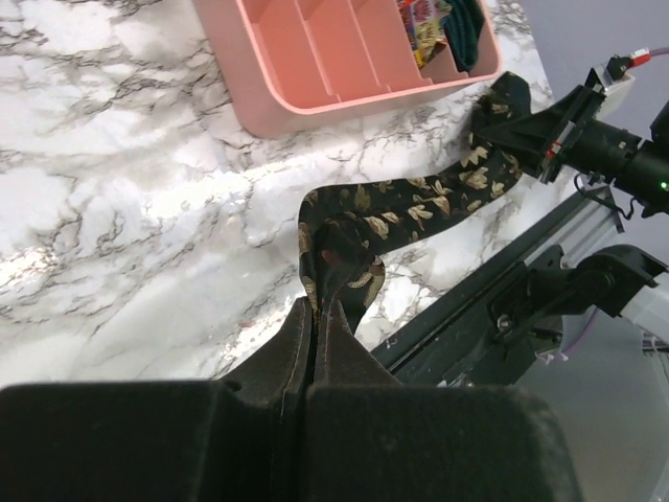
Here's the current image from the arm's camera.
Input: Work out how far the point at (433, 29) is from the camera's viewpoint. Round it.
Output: The camera is 41 centimeters from the point at (433, 29).
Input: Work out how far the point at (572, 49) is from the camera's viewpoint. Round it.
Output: The camera is 68 centimeters from the point at (572, 49).
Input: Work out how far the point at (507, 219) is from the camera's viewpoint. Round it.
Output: The camera is 58 centimeters from the point at (507, 219).
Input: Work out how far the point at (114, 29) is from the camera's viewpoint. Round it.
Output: The camera is 32 centimeters from the point at (114, 29).
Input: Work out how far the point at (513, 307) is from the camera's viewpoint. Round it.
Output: The camera is 55 centimeters from the point at (513, 307).
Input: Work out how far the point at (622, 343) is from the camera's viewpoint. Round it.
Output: The camera is 72 centimeters from the point at (622, 343).
